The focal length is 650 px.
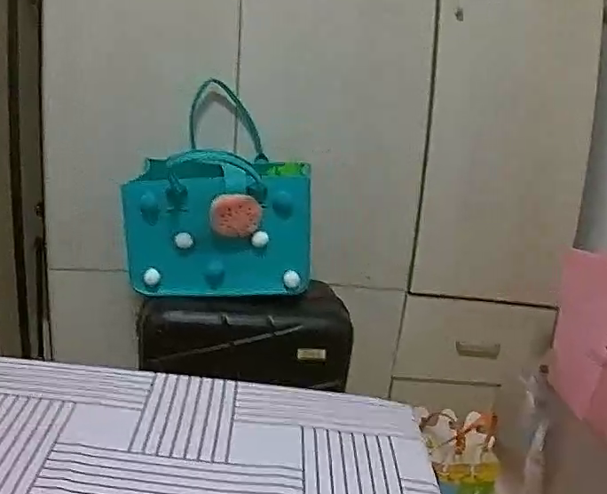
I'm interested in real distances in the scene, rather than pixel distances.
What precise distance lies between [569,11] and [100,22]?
86.3cm

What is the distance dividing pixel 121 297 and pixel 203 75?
447mm

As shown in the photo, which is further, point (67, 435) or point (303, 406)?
point (303, 406)

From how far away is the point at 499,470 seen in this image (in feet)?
4.197

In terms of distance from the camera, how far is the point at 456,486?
4.149ft

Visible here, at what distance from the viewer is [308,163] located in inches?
47.25

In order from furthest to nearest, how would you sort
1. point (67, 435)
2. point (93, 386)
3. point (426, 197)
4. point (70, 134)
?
point (426, 197)
point (70, 134)
point (93, 386)
point (67, 435)

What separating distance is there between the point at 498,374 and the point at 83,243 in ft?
2.899

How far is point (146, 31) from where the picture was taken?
1108 millimetres

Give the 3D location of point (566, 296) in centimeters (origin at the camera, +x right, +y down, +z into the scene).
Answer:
(47.0, 6.5, 111.4)

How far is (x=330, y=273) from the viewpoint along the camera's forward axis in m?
1.261

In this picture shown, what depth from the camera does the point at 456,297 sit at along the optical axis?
1298 mm

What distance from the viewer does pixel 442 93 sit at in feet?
3.895

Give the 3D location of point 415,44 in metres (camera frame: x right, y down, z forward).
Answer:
(0.211, -0.371, 1.159)

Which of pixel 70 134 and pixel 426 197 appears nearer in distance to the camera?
pixel 70 134

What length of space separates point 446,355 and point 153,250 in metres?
0.646

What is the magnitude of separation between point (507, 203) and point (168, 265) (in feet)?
2.160

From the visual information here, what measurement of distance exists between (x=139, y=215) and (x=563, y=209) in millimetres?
817

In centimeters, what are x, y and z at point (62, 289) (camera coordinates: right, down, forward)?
(-45.9, 7.2, 121.0)

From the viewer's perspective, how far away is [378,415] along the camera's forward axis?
53.9 centimetres

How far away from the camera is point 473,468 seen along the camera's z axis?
1262 mm

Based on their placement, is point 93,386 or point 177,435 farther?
point 93,386

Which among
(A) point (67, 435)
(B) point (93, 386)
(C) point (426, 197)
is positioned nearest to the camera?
(A) point (67, 435)
